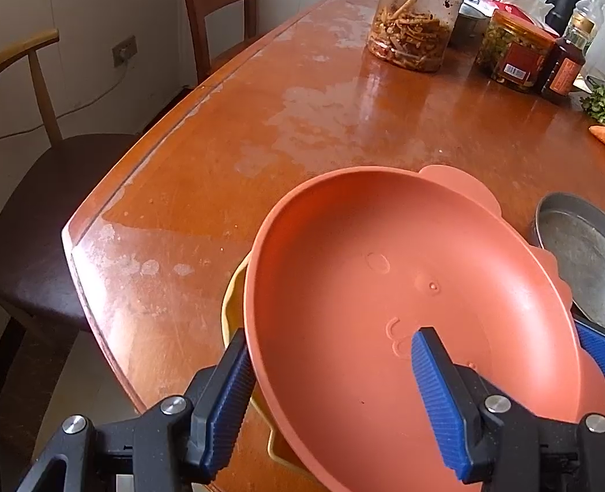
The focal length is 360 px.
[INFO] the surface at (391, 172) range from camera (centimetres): 15.7
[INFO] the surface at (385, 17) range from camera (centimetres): 33.8
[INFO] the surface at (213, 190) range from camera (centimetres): 21.4
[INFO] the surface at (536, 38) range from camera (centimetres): 33.4
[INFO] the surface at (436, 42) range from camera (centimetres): 33.8
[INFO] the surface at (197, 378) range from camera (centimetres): 9.1
